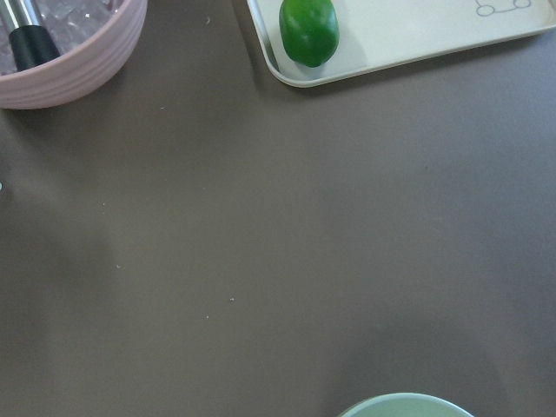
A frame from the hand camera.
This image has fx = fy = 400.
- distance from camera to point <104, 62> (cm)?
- Its depth is about 28.1 cm.
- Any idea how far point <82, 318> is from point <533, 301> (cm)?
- Looks like 34.9 cm.
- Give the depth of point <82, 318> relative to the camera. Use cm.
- Approximately 29.7 cm.
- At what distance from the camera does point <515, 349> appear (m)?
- Around 0.310 m.
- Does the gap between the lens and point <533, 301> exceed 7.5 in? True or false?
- True
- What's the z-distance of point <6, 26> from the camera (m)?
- Somewhere near 0.261 m.
